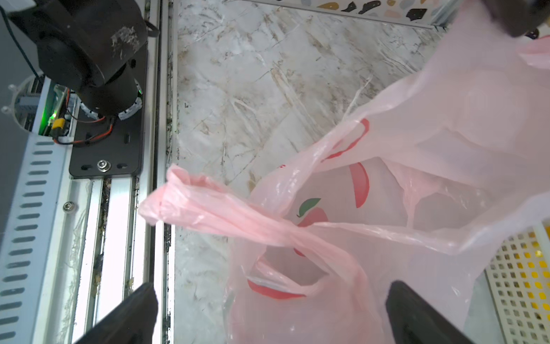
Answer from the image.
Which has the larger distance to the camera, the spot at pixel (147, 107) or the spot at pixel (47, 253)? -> The spot at pixel (147, 107)
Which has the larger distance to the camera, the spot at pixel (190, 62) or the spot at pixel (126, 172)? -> The spot at pixel (190, 62)
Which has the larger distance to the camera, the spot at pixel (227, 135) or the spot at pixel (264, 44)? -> The spot at pixel (264, 44)
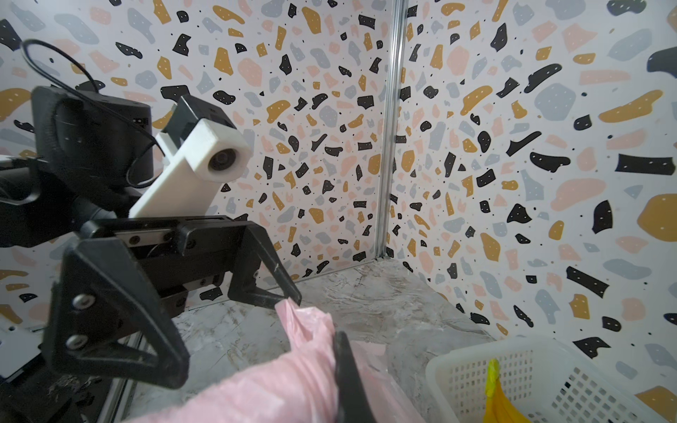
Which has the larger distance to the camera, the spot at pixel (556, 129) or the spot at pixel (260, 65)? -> The spot at pixel (260, 65)
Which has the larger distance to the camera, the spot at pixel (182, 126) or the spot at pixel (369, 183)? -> The spot at pixel (369, 183)
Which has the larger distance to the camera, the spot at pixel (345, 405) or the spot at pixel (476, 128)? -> The spot at pixel (476, 128)
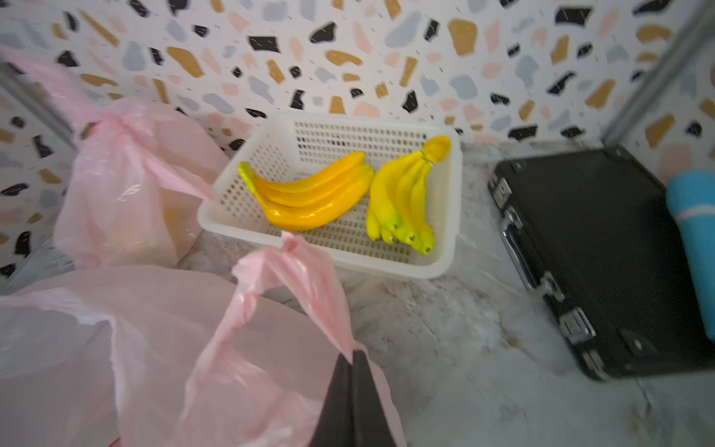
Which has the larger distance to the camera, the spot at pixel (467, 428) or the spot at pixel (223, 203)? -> The spot at pixel (223, 203)
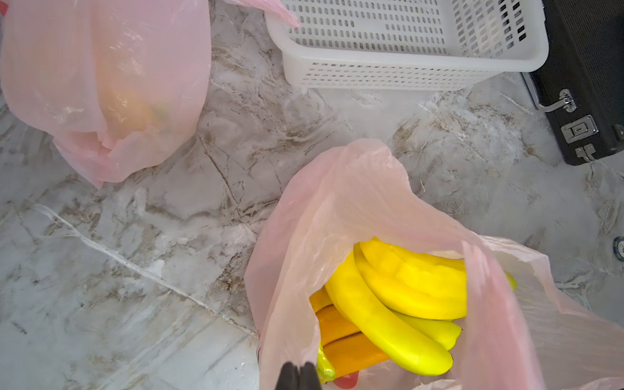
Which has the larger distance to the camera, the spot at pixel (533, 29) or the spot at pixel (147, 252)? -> The spot at pixel (533, 29)
